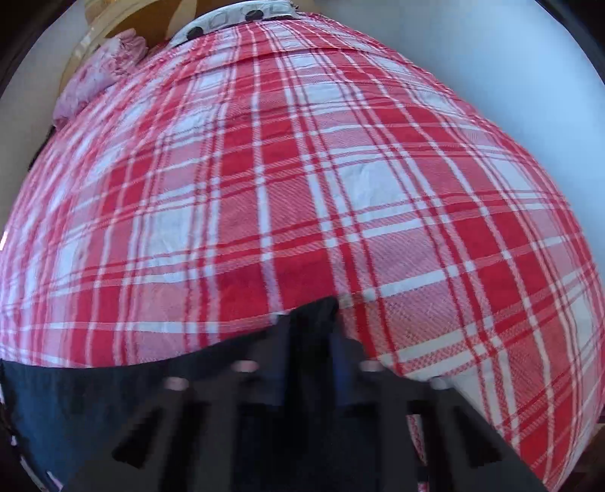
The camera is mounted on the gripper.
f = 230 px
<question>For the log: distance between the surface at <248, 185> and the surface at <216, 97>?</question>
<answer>22.0 centimetres.</answer>
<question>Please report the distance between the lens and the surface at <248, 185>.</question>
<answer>18.4 centimetres.</answer>
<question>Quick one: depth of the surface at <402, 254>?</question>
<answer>13.6 centimetres.</answer>
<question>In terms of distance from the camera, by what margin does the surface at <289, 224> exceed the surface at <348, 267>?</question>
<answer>2.1 centimetres.</answer>
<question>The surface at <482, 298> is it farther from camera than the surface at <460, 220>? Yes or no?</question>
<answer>No.</answer>
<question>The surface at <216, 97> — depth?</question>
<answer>26.8 centimetres.</answer>
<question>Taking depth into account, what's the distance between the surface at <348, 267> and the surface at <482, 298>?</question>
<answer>9.0 centimetres.</answer>
